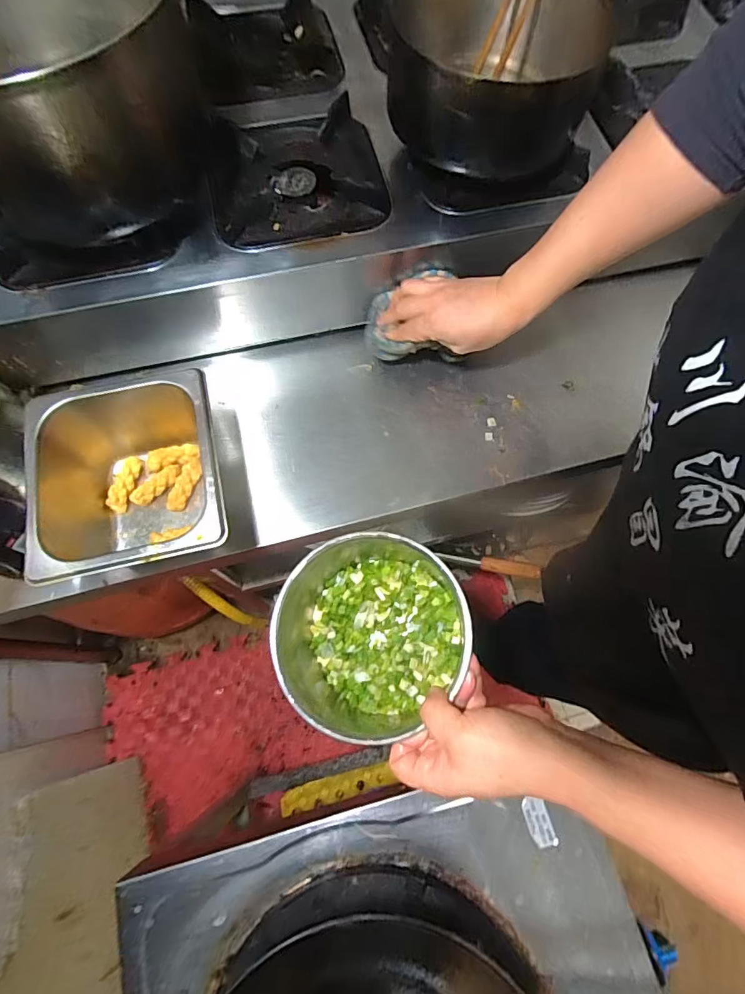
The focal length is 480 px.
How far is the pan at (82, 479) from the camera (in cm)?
45.9
